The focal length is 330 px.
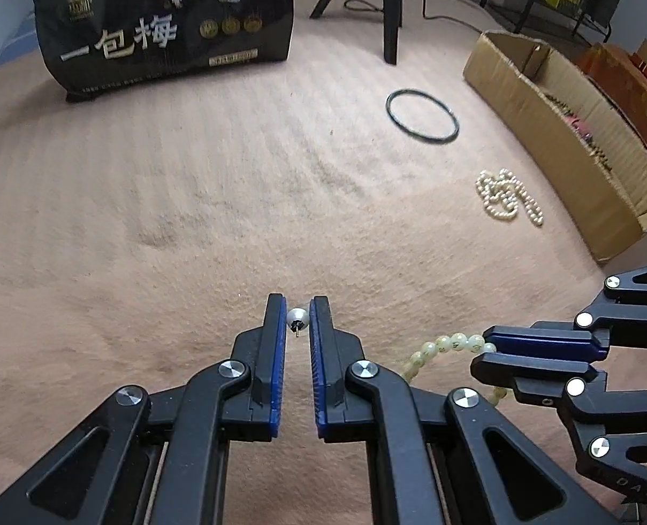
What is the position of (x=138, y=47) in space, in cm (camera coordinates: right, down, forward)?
(-15.9, -18.3, 20.6)

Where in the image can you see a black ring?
(423,117)

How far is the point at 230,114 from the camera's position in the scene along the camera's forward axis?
0.766 ft

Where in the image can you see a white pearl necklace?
[508, 197]

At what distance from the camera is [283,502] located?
134 millimetres

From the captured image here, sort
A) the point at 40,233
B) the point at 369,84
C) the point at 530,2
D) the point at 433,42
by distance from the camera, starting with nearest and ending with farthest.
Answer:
the point at 40,233 → the point at 369,84 → the point at 433,42 → the point at 530,2

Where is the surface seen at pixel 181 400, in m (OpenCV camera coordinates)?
(-0.035, 0.036, 0.073)

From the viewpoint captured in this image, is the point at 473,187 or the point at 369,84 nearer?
the point at 473,187

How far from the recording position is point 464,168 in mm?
243

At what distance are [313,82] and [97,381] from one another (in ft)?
0.938

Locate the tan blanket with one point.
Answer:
(134, 216)

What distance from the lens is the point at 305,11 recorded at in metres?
0.339

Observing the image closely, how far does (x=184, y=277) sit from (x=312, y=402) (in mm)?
97

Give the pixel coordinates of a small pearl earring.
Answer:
(297, 318)

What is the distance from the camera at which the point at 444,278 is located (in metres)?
0.198

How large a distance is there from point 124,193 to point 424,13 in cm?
50.6

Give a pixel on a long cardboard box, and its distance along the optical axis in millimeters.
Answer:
(562, 141), 219 millimeters

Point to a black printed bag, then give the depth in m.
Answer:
(166, 7), 0.190 m

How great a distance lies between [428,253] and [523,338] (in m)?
0.094

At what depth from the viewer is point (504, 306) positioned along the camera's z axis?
7.70 inches

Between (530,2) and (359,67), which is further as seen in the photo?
(530,2)

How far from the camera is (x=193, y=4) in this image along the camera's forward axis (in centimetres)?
19.7

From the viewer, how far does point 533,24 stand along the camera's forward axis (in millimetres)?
1433
